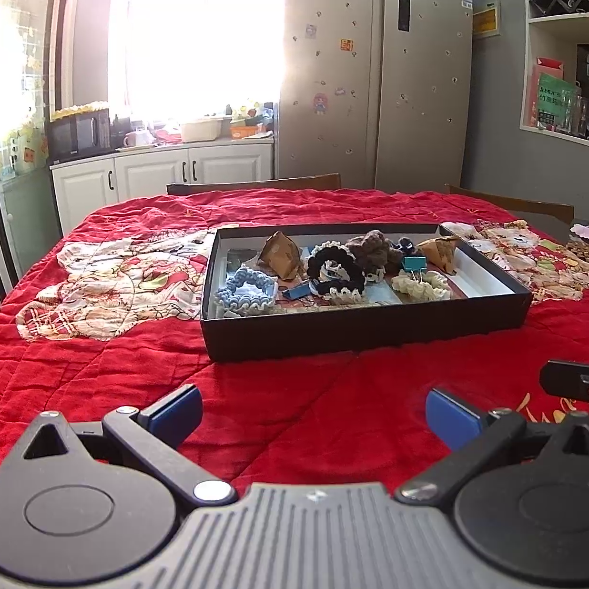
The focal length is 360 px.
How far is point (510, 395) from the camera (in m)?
0.249
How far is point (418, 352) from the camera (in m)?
0.297
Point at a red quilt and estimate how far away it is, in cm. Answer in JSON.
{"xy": [336, 418], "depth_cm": 23.4}
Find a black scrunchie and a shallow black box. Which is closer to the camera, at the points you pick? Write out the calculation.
Black scrunchie: pixel (336, 254), depth ≈ 37.2 cm
Shallow black box: pixel (269, 336), depth ≈ 27.5 cm
Depths: 27.5 < 37.2
Closer: shallow black box
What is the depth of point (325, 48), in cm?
123.5
